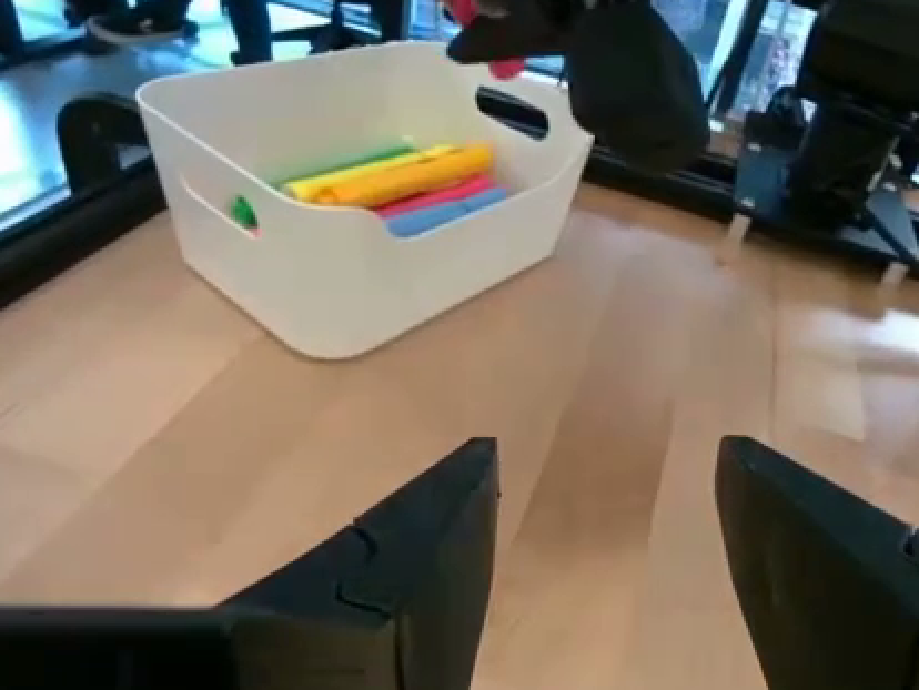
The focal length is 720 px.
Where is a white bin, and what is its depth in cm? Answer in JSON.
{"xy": [336, 282], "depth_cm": 28.8}
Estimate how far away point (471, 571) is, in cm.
8.4
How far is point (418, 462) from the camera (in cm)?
28.3
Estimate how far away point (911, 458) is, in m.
0.341
